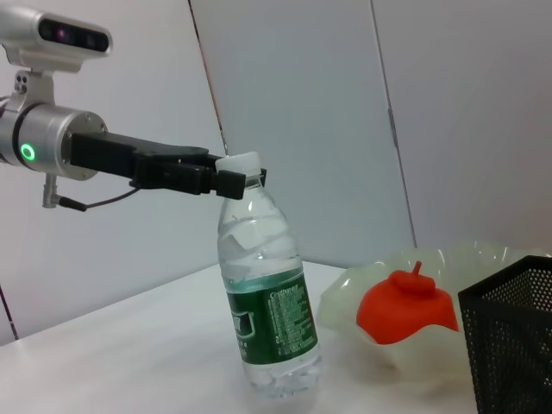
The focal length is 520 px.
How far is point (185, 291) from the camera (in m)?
0.82
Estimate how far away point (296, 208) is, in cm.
81.7
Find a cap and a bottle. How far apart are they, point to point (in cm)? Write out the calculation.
Cap: at (246, 163), depth ~ 40.8 cm
Bottle: at (261, 266), depth ~ 41.0 cm
Offset in the image plane ~ 8.2 cm
Depth offset = 41.0 - 40.8 = 0.2 cm
Straight-line distance = sqrt(offset in the image plane**2 + depth offset**2) = sqrt(8.2**2 + 0.2**2) = 8.2 cm
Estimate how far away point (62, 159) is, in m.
0.40
